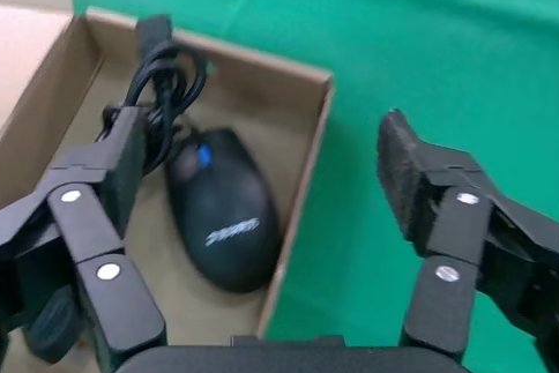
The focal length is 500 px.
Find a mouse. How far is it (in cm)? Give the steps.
Pixel: (222, 203)
Endpoints: (197, 131), (251, 291)
Apparent size = sqrt((251 - 197)^2 + (291 - 131)^2) = 169 px
Physical size ≈ 10.6 cm
Depth = focal length * physical size / apparent size = 500 * 10.6 / 169 = 31.4 cm
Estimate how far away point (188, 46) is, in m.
0.32
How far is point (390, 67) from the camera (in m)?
0.37
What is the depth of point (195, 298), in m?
0.30
